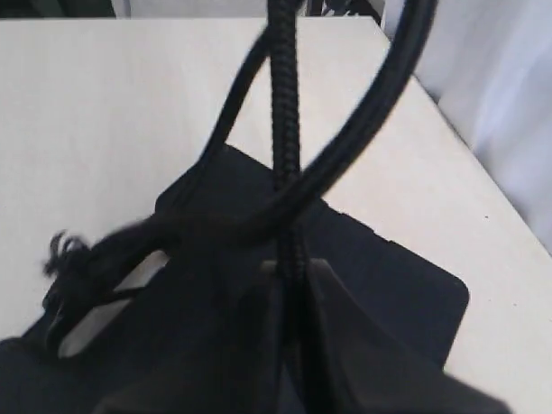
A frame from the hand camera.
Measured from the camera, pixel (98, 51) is 19.3 in away.
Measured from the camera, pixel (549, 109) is 15.1 in away.
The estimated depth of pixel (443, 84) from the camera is 20.0 in.
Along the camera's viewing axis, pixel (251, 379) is 2.5 in out.
